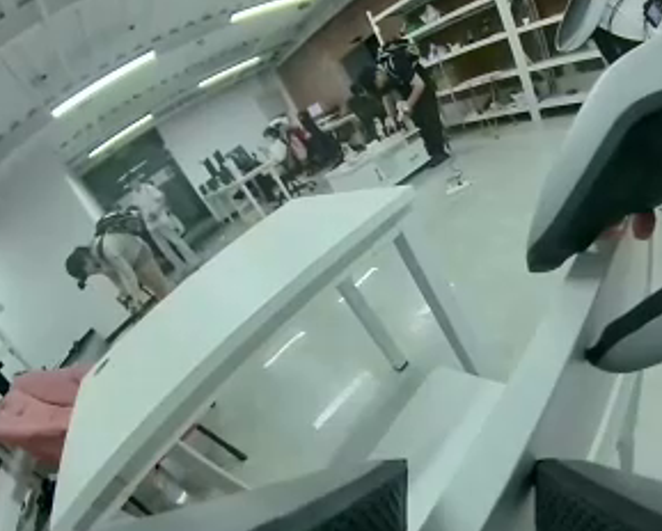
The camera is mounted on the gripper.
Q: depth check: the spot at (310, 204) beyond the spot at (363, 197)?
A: Yes.
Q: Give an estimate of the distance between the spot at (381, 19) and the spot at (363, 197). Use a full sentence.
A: The distance separating the spot at (381, 19) and the spot at (363, 197) is roughly 5.07 meters.
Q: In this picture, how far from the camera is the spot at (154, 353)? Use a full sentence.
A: The distance from the camera to the spot at (154, 353) is 0.68 meters.
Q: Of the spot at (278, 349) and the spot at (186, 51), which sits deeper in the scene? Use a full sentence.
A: Of the spot at (278, 349) and the spot at (186, 51), the camera is farther from the spot at (186, 51).
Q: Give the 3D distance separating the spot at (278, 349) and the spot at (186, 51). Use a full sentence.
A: The distance from the spot at (278, 349) to the spot at (186, 51) is 5.37 meters.
